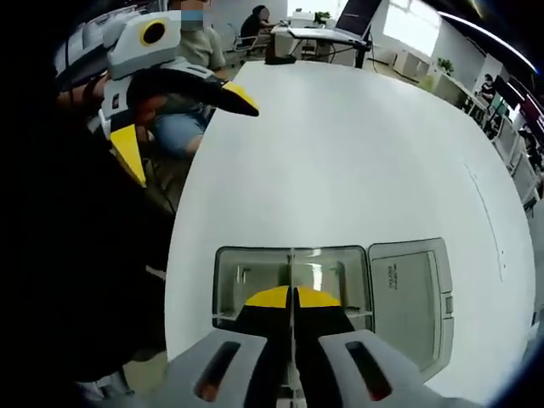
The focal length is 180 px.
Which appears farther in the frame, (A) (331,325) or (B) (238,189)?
(B) (238,189)

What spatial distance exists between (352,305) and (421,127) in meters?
0.426

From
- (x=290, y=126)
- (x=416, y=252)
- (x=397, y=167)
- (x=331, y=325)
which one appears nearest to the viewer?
(x=331, y=325)

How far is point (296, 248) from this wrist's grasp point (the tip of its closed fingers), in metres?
0.026

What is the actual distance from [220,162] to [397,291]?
0.260 m

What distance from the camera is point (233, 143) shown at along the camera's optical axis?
251 millimetres

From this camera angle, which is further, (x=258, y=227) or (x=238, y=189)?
(x=238, y=189)

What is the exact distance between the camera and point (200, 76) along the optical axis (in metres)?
0.134

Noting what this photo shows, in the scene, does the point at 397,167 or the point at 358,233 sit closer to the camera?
the point at 358,233

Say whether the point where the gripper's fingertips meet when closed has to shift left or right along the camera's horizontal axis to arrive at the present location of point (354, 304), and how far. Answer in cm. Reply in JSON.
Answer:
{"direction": "right", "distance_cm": 5.0}

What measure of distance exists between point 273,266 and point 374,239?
115 millimetres

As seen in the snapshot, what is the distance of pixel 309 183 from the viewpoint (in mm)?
217

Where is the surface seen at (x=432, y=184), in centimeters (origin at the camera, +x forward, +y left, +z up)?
(22.6, -24.6, 4.0)

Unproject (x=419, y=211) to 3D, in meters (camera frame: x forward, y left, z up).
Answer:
(0.201, -0.187, -0.005)

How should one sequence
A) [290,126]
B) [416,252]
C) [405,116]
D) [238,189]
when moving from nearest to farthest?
[416,252] → [238,189] → [290,126] → [405,116]

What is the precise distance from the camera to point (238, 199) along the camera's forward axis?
20.5 centimetres

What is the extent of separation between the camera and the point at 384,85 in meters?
0.418

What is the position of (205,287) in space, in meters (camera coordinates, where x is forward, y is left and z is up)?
(0.156, 0.081, -0.080)

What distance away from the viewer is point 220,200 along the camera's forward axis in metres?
0.204

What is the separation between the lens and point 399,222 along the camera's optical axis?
193 mm

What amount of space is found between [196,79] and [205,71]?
1.6cm

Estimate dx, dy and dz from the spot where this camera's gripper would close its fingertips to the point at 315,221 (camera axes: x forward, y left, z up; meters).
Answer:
(0.065, -0.022, 0.041)

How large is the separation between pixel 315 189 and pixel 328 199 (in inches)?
0.78

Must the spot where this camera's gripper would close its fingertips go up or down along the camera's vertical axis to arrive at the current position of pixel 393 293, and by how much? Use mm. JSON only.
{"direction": "down", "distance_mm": 24}

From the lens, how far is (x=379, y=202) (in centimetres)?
20.6

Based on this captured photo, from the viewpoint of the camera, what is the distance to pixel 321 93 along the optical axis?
339 mm

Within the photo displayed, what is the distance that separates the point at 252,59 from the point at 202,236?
3.788 metres
